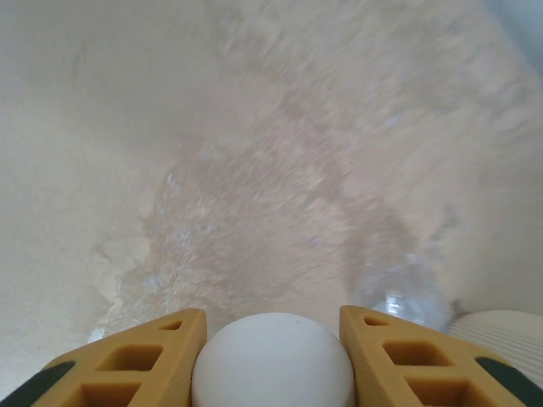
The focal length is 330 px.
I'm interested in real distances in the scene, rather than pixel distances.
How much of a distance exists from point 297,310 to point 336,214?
7.4 centimetres

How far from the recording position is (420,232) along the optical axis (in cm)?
28.6

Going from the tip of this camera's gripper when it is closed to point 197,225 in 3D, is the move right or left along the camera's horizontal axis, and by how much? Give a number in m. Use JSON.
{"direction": "left", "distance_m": 0.043}

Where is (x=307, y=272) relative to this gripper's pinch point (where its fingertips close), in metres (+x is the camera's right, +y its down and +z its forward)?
(0.027, 0.016, 0.140)

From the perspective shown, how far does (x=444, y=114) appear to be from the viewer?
0.29 m

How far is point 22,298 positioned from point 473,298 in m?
0.37

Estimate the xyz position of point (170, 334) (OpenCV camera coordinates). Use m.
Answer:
(-0.022, 0.031, 0.075)

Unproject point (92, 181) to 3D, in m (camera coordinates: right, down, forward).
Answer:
(-0.091, -0.010, 0.170)

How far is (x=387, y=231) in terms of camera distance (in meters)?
0.27

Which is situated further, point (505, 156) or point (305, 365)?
point (505, 156)

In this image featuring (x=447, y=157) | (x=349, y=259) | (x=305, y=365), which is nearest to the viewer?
(x=305, y=365)

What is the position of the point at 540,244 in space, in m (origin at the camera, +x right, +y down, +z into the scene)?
(0.319, 0.050, 0.382)

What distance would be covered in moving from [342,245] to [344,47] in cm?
14.6

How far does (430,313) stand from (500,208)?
0.14 metres

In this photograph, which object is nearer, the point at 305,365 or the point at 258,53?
the point at 305,365

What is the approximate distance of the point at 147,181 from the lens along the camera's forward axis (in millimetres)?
182

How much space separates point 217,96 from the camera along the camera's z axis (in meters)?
0.20

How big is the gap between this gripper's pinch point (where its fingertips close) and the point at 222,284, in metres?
0.12

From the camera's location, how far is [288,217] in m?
0.22

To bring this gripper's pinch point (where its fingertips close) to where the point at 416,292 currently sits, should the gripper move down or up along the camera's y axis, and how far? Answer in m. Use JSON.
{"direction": "down", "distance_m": 0.046}

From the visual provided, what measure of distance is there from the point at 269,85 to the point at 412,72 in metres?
0.14

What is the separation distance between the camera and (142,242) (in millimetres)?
182

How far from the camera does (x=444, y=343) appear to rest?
0.229 ft

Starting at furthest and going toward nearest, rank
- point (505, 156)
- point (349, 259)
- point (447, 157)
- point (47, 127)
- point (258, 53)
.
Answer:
point (505, 156) > point (447, 157) > point (349, 259) > point (258, 53) > point (47, 127)

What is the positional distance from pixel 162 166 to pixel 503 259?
0.36 metres

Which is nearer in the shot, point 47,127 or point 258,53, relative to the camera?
point 47,127

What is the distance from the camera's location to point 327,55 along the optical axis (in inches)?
9.17
